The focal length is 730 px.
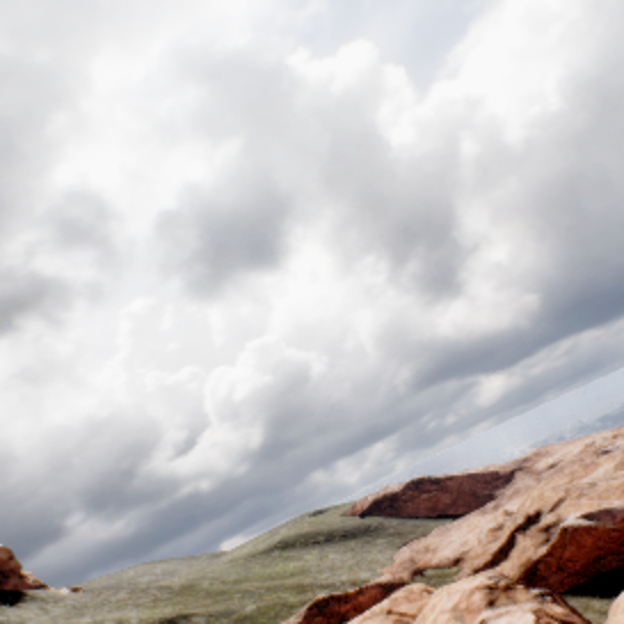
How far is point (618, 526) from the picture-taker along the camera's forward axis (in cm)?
6199

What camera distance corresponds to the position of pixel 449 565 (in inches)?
2926

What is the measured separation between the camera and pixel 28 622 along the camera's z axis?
69.6m

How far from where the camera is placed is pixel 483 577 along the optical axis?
167 ft

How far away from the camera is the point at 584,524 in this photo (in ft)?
203

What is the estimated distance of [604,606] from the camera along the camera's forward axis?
5451 centimetres

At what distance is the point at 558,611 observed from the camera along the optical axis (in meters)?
45.3

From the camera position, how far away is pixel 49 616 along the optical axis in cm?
7339
